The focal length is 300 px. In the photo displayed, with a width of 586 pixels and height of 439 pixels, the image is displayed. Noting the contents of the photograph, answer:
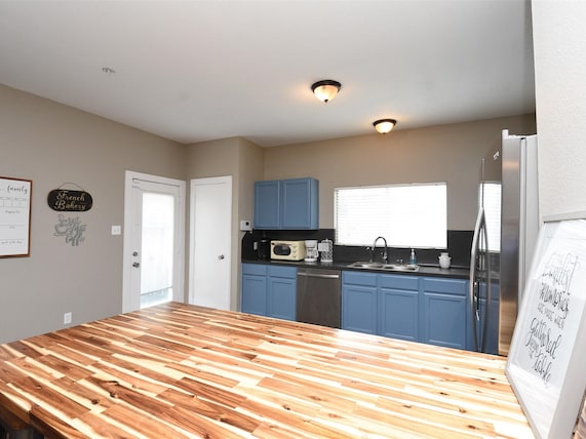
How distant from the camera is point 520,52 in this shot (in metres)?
2.20

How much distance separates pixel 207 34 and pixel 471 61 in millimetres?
1964

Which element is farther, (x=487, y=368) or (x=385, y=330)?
(x=385, y=330)

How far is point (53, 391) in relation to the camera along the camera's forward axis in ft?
2.68

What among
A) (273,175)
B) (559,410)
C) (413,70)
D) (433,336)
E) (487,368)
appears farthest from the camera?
(273,175)

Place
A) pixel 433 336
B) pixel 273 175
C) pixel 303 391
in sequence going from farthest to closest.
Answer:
pixel 273 175
pixel 433 336
pixel 303 391

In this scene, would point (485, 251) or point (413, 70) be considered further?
point (413, 70)

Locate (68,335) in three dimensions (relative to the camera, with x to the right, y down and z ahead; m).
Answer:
(-0.94, 0.49, 1.24)

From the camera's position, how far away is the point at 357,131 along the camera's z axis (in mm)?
4025

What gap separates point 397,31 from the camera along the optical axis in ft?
6.53

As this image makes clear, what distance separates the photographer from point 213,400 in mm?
788

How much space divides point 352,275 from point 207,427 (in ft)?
9.68

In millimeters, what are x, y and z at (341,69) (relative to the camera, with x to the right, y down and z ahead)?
(392, -1226, 2459)

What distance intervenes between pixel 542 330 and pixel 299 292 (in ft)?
10.2

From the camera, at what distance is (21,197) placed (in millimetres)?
2776

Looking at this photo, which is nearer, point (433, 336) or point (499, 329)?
point (499, 329)

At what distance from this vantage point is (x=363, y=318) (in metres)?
3.42

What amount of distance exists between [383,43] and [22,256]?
3628mm

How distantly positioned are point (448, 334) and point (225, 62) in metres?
3.23

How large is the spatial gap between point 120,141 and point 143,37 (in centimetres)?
200

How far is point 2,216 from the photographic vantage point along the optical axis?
8.72ft

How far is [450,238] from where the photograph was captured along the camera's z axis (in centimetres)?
367

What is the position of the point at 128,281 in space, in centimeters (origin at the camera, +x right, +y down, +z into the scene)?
(-207, 78, 375)
